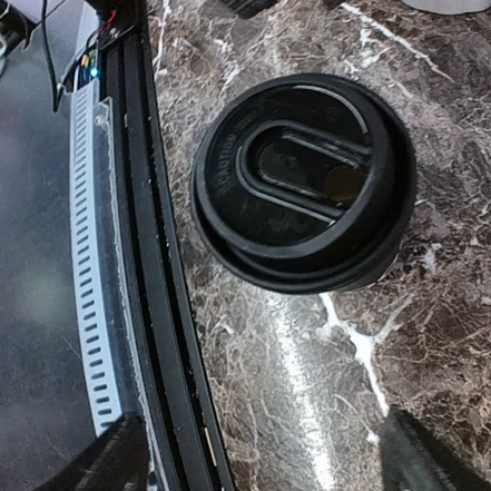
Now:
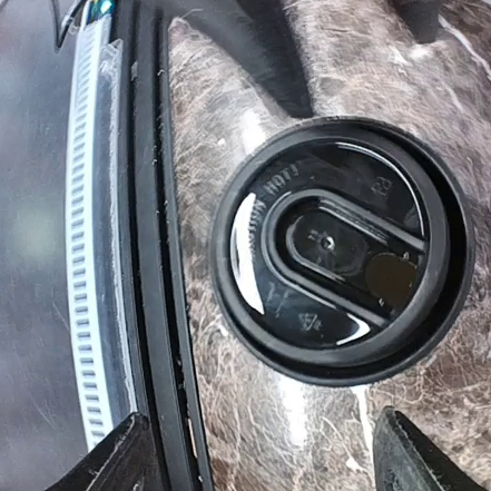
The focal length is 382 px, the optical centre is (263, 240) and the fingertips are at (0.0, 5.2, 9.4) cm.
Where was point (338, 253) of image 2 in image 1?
[301, 168]
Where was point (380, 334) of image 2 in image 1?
[340, 220]
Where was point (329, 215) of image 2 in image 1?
[290, 142]
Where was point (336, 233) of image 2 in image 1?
[298, 154]
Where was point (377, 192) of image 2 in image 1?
[327, 118]
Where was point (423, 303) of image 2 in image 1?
[374, 188]
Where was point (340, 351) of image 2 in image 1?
[307, 243]
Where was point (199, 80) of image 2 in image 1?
[184, 118]
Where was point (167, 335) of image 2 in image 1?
[176, 347]
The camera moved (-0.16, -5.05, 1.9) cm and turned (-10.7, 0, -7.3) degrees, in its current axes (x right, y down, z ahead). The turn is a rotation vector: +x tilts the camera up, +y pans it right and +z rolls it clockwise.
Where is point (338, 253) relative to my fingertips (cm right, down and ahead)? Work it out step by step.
Same point in image 1: (301, 168)
Lens distortion: small
Corrected for the turn = (301, 168) rotated by (10.7, 0, 7.3) degrees = (317, 97)
Parallax in y = 97 - 253 = -156 px
Pixels from centre = 97 - 240 = -143 px
Depth = (focal length × move down - pixels from centre × move ahead) / parallax = (382 × (-5.05) - (-143) × 1.9) / (-156) = (-1929.1 - (-271.7)) / (-156) = -1657.4 / (-156) = 10.6 cm
Right of the camera = (x - centre x) × depth / focal length = (338 - 263) × 10.6 / 382 = 2.1 cm
Down from the camera = (y - centre y) × depth / focal length = (253 - 240) × 10.6 / 382 = 0.4 cm
Offset = (right, down, depth) - fingertips = (2.1, 0.4, 10.6) - (0.0, 5.2, 9.4) = (2.1, -4.8, 1.2) cm
Between the fingers? no
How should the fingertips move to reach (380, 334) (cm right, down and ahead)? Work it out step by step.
Same point in image 1: (340, 220)
Lens distortion: small
Corrected for the turn = (340, 220) rotated by (10.7, 0, 7.3) degrees = (349, 157)
Parallax in y = 157 - 334 = -177 px
Pixels from centre = 157 - 240 = -83 px
Depth = (focal length × move down - pixels from centre × move ahead) / parallax = (382 × (-5.05) - (-83) × 1.9) / (-177) = (-1929.1 - (-157.7)) / (-177) = -1771.4 / (-177) = 10.0 cm
Right of the camera ≈ 3.2 cm
Down from the camera ≈ 2.6 cm
Offset = (right, down, depth) - fingertips = (3.2, 2.6, 10.0) - (0.0, 5.2, 9.4) = (3.2, -2.6, 0.6) cm
Between the fingers? no
